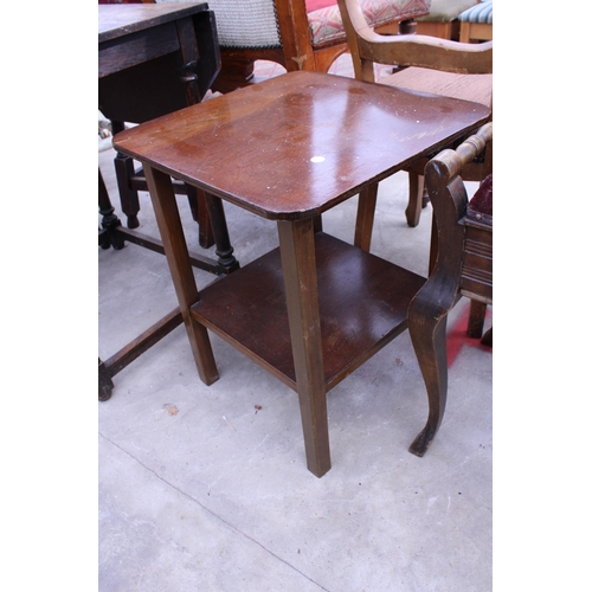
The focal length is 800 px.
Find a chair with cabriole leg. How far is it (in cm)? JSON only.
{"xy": [452, 268], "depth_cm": 154.4}
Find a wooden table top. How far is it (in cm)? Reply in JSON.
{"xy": [298, 139], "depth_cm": 161.8}
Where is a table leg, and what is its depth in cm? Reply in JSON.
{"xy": [306, 338], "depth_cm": 158.5}
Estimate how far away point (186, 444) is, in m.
1.970
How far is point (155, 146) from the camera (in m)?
1.649
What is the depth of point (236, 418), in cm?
202.5
